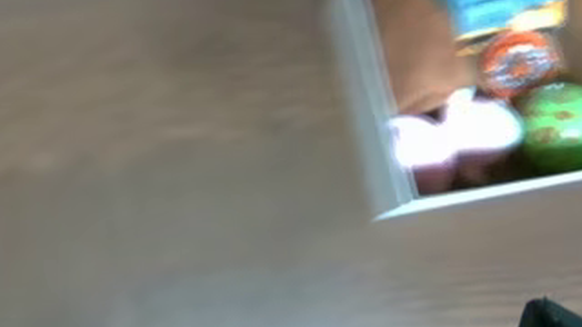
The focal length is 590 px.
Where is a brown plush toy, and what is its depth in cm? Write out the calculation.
Position in the image: (430, 73)
Edges: (383, 50), (454, 33)
Size in the image = sqrt((454 - 383)^2 + (50 - 33)^2) = 73 px
Actual size: about 5.3 cm
Distance = focal length * actual size / size in the image = 590 * 5.3 / 73 = 42.8 cm
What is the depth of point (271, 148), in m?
0.488
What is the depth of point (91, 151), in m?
0.493
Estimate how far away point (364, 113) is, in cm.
43.8
